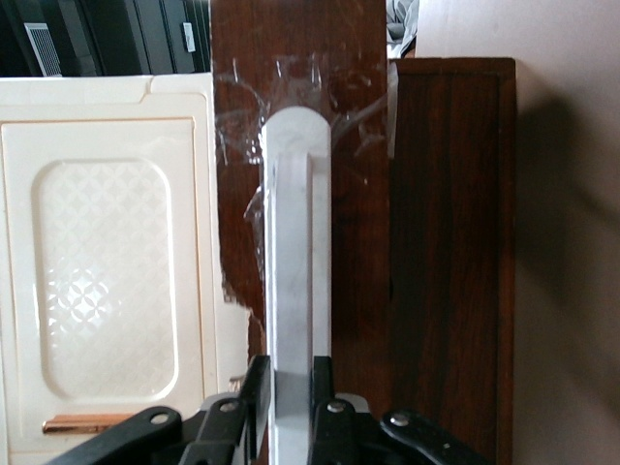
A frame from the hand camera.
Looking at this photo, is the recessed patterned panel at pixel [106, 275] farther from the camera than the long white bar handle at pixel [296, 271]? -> Yes
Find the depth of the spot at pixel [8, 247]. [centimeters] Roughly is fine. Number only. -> 31
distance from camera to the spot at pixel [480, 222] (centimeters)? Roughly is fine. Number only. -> 29
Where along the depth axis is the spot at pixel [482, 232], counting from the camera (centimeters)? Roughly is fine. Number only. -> 29
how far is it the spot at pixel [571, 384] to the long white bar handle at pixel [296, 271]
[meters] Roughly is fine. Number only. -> 0.20
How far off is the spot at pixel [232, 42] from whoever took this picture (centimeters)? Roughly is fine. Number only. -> 16
